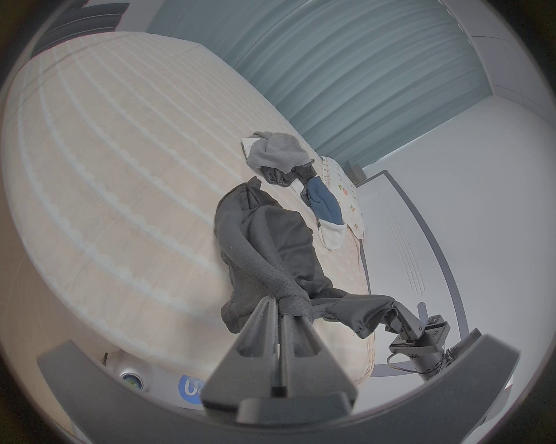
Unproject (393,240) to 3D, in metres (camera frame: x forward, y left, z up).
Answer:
(0.764, -0.708, -0.116)

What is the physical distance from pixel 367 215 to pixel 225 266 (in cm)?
111.1

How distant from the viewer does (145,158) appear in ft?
0.680

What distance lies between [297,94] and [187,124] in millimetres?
1323

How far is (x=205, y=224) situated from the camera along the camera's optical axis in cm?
25.7

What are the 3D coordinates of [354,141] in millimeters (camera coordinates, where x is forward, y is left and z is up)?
(1375, -822, 850)

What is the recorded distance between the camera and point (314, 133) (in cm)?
138.4

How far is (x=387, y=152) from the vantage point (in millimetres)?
1323

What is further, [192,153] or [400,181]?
[400,181]

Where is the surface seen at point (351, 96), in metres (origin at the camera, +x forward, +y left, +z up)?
(1.044, -0.690, 1.160)

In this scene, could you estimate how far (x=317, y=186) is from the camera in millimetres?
580

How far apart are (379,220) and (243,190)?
1.003m

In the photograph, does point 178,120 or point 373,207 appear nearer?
point 178,120

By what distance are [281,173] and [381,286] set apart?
2.491 feet

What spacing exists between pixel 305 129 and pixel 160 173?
4.961 feet

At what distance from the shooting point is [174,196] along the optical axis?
0.230 meters

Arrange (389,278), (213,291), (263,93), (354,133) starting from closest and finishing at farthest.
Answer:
(213,291), (389,278), (263,93), (354,133)

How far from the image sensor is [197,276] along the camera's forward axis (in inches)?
8.24

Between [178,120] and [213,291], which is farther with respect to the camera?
[178,120]

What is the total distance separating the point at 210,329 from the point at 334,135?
173.0 centimetres

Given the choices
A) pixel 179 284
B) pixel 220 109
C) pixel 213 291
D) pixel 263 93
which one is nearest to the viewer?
pixel 179 284

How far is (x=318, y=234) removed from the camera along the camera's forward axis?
564mm

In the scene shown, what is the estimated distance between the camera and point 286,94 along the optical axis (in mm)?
1155
